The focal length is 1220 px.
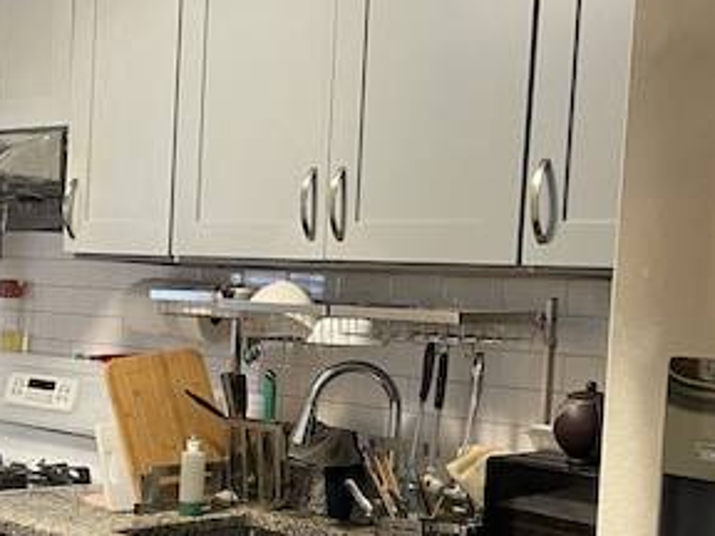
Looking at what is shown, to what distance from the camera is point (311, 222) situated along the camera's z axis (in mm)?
2374

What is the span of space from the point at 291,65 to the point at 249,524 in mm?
955

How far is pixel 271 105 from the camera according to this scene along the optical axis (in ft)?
8.09

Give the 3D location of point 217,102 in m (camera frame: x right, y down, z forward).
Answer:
(-0.29, -0.34, 2.58)

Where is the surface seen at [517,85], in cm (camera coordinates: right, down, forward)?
(27, -30, 207)

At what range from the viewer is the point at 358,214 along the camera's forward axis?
2297 mm

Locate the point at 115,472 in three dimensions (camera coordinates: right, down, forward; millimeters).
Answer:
(-516, 436, 2569)

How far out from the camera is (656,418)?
1317mm

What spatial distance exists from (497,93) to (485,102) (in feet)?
0.10

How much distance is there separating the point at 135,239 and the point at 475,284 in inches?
30.4

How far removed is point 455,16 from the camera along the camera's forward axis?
2.17 metres

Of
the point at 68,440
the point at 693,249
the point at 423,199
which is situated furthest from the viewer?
the point at 68,440

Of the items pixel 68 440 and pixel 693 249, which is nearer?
pixel 693 249

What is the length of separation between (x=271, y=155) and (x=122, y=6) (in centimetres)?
61

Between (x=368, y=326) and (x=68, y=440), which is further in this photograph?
(x=68, y=440)

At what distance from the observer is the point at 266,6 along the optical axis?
8.17ft

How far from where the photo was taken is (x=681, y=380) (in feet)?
4.27

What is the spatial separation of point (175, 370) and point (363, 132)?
2.61 ft

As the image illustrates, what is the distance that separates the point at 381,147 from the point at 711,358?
1090mm

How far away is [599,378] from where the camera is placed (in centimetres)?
234

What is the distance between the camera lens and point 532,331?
243 centimetres

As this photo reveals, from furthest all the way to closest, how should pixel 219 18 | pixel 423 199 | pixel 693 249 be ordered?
pixel 219 18
pixel 423 199
pixel 693 249
